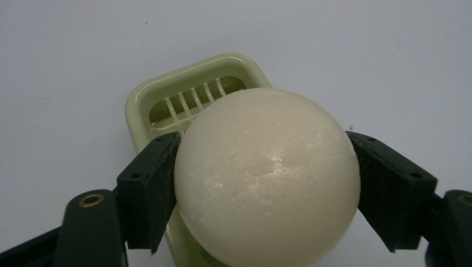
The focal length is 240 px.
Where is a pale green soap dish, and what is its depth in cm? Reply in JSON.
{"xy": [167, 100], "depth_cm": 15.2}
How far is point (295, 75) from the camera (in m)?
0.19
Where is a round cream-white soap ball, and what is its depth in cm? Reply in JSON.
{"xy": [267, 180], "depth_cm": 7.1}
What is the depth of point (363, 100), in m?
0.18
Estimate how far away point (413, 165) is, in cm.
7.3
